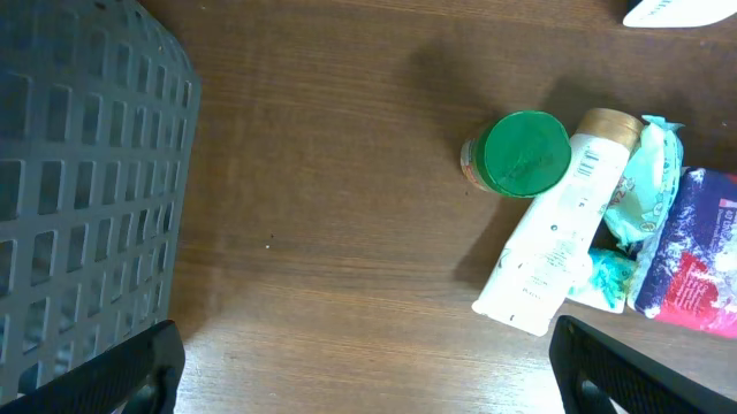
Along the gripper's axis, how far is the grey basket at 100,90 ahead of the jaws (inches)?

6 inches

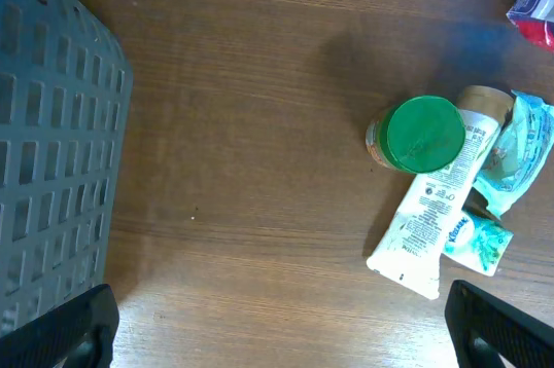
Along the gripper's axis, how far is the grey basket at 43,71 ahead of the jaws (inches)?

6 inches

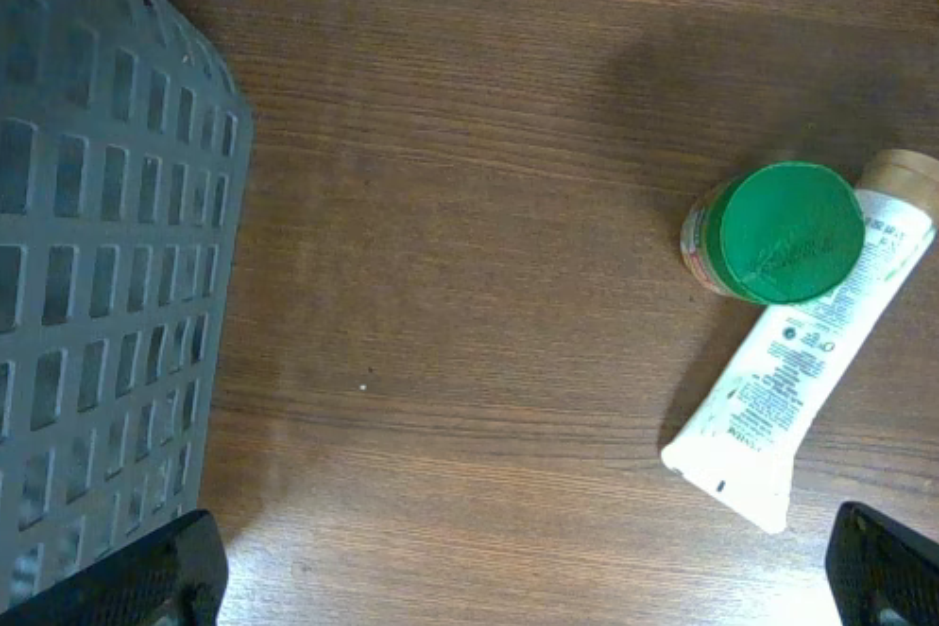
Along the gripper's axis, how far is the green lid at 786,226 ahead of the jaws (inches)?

8 inches

